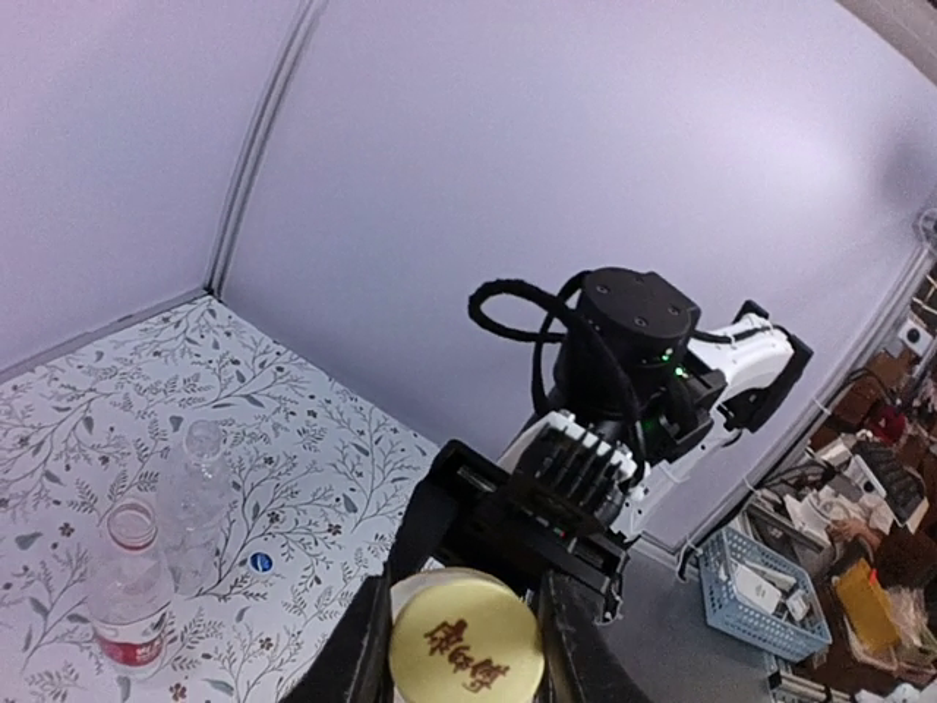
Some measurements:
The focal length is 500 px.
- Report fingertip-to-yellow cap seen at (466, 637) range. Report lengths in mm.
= 16
